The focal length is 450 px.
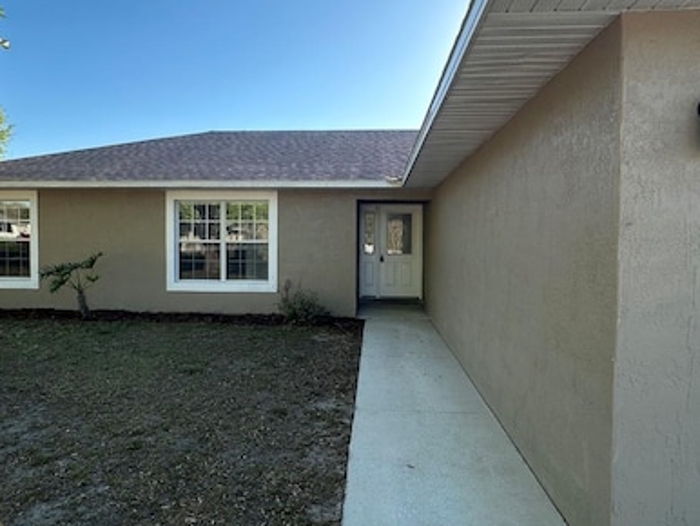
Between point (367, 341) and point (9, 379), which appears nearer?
point (9, 379)

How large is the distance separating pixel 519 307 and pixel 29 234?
379 inches

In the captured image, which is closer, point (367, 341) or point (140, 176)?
point (367, 341)

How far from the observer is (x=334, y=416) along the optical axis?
416 cm

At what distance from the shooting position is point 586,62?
243cm

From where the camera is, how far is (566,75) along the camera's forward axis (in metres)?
2.69

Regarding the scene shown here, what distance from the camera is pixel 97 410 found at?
4.20 meters

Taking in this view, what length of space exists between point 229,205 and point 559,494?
762cm

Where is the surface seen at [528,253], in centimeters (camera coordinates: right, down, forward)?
(132, -8, 340)

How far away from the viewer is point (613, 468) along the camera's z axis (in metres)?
2.14

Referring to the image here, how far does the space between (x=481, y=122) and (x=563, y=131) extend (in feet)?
4.52

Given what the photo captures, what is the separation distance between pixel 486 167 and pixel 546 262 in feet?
6.58

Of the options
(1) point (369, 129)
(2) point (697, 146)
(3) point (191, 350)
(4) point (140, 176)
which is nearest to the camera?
(2) point (697, 146)

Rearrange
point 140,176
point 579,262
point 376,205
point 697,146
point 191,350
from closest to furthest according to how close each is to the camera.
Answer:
point 697,146 < point 579,262 < point 191,350 < point 140,176 < point 376,205

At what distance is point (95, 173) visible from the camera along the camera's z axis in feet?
28.9

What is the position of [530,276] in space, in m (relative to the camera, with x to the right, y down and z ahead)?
(1.32, 0.09, 3.35)

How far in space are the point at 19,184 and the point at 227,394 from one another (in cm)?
689

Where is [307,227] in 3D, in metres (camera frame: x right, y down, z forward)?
(-0.83, -0.70, 8.80)

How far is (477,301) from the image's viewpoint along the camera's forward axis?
4.98 meters

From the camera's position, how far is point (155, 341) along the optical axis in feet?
22.8

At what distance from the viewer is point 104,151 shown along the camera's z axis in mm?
10667

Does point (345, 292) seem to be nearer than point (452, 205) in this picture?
No

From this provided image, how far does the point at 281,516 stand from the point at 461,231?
4.35 meters
